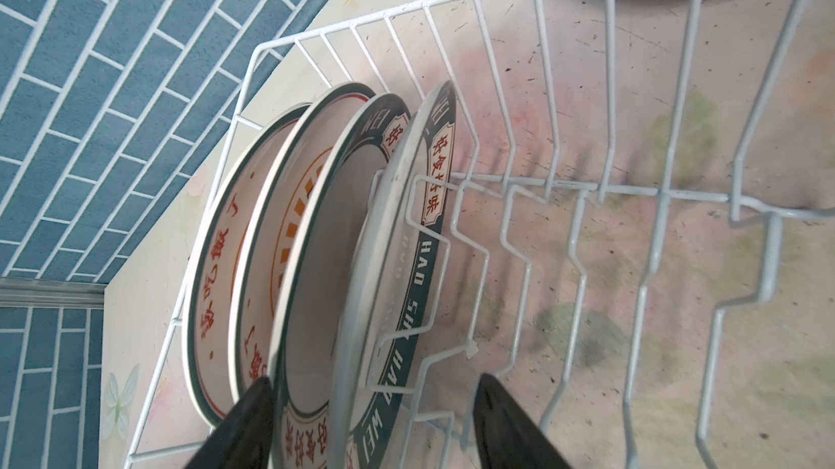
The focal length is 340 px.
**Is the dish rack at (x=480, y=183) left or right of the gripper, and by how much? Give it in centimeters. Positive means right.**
+8.4

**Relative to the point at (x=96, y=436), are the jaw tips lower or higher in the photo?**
Higher

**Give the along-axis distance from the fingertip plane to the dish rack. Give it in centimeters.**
16.5

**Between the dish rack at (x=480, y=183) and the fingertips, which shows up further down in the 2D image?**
The fingertips

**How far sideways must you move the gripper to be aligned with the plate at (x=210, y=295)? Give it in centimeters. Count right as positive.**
-6.8

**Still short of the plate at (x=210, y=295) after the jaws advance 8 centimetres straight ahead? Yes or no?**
No

